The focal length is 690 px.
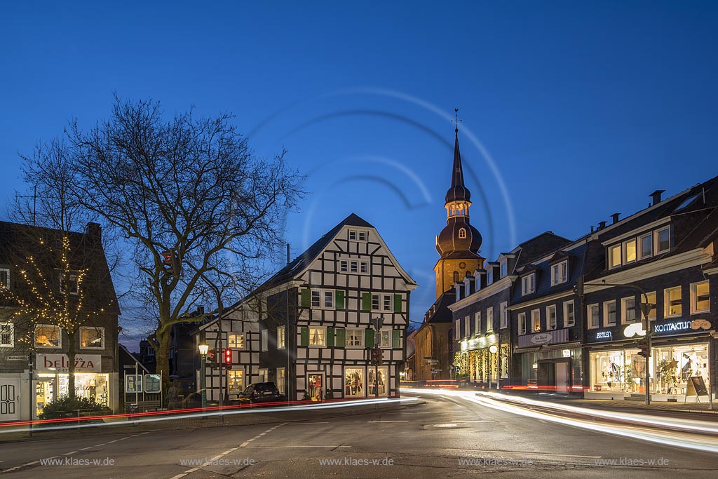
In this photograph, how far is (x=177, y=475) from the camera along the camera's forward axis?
1292cm

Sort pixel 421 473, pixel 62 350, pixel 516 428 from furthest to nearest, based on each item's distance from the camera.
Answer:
pixel 62 350
pixel 516 428
pixel 421 473

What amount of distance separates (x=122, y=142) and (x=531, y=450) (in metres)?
24.2

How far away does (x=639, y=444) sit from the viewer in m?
16.1

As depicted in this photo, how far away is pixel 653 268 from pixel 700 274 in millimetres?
3557

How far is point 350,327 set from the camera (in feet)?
179

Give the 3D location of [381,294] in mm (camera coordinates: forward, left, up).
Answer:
(55750, -1840, -4416)

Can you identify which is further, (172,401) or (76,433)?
(172,401)

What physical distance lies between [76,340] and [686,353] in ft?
112

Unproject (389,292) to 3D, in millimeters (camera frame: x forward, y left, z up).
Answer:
(56031, -2475, -4324)

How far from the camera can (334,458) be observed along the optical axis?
14859mm

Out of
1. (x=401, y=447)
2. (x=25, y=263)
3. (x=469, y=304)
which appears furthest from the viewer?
(x=469, y=304)

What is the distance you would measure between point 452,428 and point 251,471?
31.8 feet

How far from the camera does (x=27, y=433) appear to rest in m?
28.9

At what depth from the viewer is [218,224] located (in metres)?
34.2

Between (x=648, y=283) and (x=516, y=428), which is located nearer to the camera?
(x=516, y=428)

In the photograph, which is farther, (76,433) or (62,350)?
(62,350)

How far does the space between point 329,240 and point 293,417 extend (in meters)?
23.6

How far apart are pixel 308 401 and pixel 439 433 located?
99.4ft

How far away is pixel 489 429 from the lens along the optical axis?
20625mm

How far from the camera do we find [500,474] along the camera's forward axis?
12.0 metres

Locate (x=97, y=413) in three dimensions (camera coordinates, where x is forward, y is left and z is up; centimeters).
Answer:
(3334, 1265, -840)

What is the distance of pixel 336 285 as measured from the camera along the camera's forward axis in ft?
178
